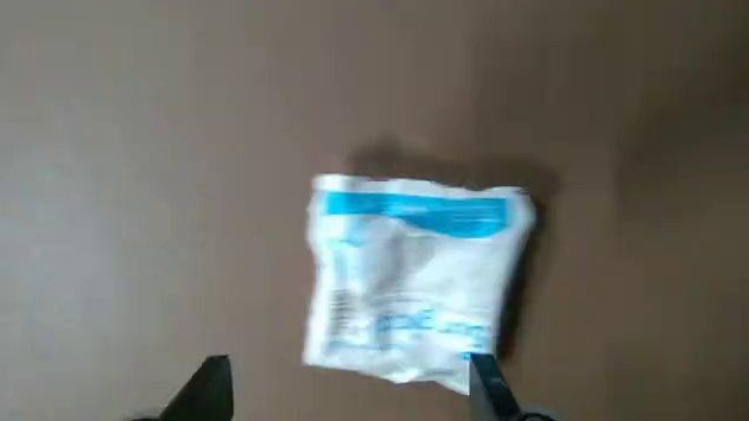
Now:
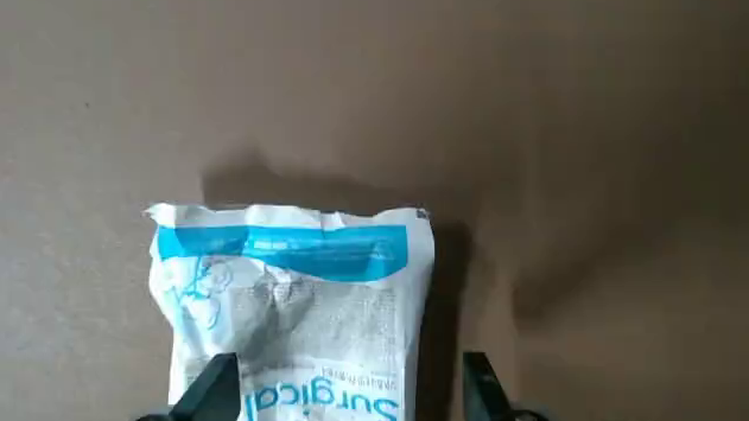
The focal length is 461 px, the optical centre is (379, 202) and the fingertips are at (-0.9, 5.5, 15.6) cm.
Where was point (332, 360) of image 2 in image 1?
[441, 296]
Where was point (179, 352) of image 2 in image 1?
[329, 285]
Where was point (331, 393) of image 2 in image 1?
[435, 321]
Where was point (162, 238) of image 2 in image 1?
[330, 200]
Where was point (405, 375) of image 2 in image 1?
[496, 309]
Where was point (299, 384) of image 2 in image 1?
[412, 314]
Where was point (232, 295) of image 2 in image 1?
[372, 244]
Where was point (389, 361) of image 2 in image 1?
[486, 298]
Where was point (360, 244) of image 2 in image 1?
[473, 211]
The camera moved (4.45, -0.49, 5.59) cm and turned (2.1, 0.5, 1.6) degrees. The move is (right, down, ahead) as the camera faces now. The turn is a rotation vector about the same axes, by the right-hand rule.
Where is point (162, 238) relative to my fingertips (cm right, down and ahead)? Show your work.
Match in image 1: (330, 200)
Lens distortion: small
Corrected for the turn = (330, 200) rotated by (-2.1, -0.5, -1.6) degrees = (326, 218)
Parallax in x = 326 - 162 = 164 px
Pixels from centre = 326 - 379 = -53 px
Depth = (focal length * move right - pixels from centre * move ahead) / parallax = (461 * 4.45 - (-53) * 5.59) / 164 = (2051.45 - (-296.27)) / 164 = 2347.72 / 164 = 14.3 cm
Right of the camera = (x - centre x) * depth / focal length = (162 - 379) * 14.3 / 461 = -6.7 cm
Down from the camera = (y - centre y) * depth / focal length = (238 - 202) * 14.3 / 461 = 1.1 cm
From the fingertips = (right, down, depth) - fingertips = (-6.7, 1.1, 14.3) - (-0.9, 5.5, 15.6) = (-5.8, -4.4, -1.3) cm
Is that point where the fingertips would close? no
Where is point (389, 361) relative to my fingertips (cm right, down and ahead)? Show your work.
Match in image 1: (486, 298)
Lens distortion: small
Corrected for the turn = (486, 298) rotated by (-2.1, -0.5, -1.6) degrees = (486, 313)
Parallax in x = 486 - 389 = 97 px
Pixels from centre = 486 - 379 = 107 px
Depth = (focal length * move right - pixels from centre * move ahead) / parallax = (461 * 4.45 - 107 * 5.59) / 97 = (2051.45 - 598.13) / 97 = 1453.32 / 97 = 15.0 cm
Right of the camera = (x - centre x) * depth / focal length = (389 - 379) * 15.0 / 461 = 0.3 cm
Down from the camera = (y - centre y) * depth / focal length = (361 - 202) * 15.0 / 461 = 5.2 cm
From the fingertips = (right, down, depth) - fingertips = (0.3, 5.2, 15.0) - (-0.9, 5.5, 15.6) = (1.2, -0.3, -0.6) cm
Is that point where the fingertips would close? yes
